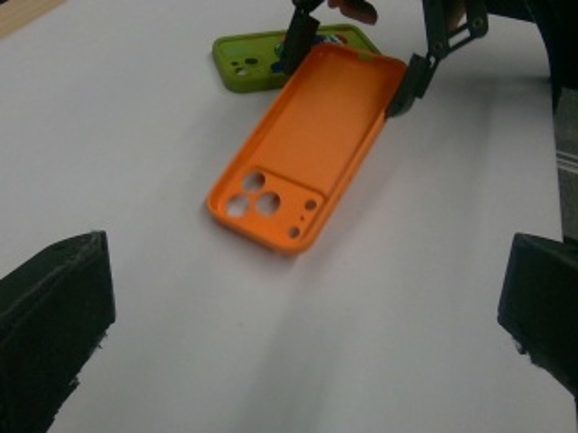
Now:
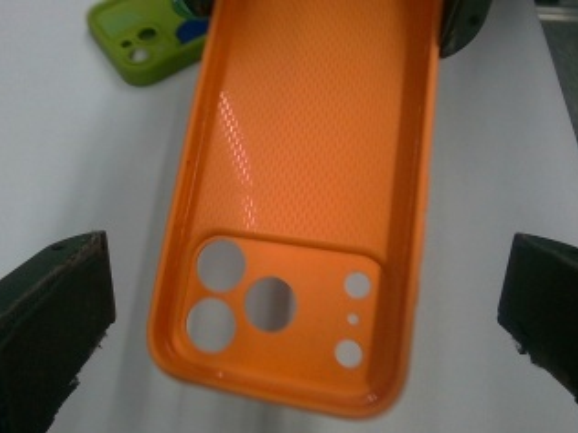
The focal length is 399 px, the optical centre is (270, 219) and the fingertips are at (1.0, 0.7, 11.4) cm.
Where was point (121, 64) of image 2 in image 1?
[227, 75]
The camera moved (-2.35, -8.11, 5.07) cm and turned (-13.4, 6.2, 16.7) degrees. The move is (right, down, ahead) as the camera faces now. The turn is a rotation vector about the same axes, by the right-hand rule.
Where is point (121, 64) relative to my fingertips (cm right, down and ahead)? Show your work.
In image 1: (227, 75)
Lens distortion: small
Without the rotation = (227, 75) rotated by (13.4, -6.2, -16.7) degrees = (114, -17)
Parallax in y = -17 − 64 = -81 px
Pixels from centre = -17 − 219 = -236 px
Depth = (focal length × move down − pixels from centre × move ahead) ÷ parallax = (399 × (-8.11) − (-236) × 5.07) ÷ (-81) = (-3235.89 − (-1196.52)) ÷ (-81) = -2039.37 ÷ (-81) = 25.2 cm
Right of the camera = (x − centre x) × depth ÷ focal length = (121 − 270) × 25.2 ÷ 399 = -9.4 cm
Down from the camera = (y − centre y) × depth ÷ focal length = (64 − 219) × 25.2 ÷ 399 = -9.8 cm
From the fingertips = (right, down, depth) − fingertips = (-9.4, -9.8, 25.2) − (1.0, 0.7, 11.4) = (-10.4, -10.5, 13.8) cm
Between the fingers? no
